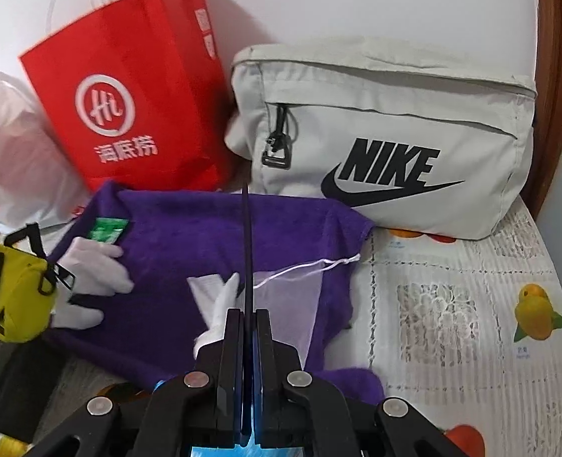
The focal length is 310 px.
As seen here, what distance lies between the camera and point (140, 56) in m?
0.264

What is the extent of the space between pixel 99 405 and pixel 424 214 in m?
0.304

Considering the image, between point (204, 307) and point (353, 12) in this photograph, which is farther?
point (353, 12)

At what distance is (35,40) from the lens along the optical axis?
0.327 metres

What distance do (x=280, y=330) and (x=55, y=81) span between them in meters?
0.387

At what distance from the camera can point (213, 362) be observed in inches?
3.37

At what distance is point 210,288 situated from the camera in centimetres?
26.5

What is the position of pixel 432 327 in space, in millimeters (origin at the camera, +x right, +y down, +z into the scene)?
(133, 84, 235)

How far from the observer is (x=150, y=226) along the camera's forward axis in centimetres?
36.5

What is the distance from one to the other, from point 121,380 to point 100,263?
0.398 ft

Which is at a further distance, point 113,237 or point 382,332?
point 113,237

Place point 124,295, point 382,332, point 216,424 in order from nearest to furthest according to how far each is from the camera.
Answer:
1. point 216,424
2. point 382,332
3. point 124,295

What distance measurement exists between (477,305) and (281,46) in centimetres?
30.7

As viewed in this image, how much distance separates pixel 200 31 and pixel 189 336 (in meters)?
0.333

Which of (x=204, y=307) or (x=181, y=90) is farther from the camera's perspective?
(x=181, y=90)

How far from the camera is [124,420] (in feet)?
0.196

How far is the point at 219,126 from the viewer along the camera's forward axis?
0.364 m

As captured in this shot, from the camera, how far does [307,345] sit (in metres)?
0.198

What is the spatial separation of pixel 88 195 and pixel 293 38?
1.300ft

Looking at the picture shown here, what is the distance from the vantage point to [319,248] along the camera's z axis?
28.8 centimetres

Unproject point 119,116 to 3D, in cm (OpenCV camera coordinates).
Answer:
(-18.8, -13.7, 31.4)

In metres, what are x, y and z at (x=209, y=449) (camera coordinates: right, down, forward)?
(-0.037, 0.123, 0.136)

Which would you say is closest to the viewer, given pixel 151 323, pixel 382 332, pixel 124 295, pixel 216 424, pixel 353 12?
pixel 216 424
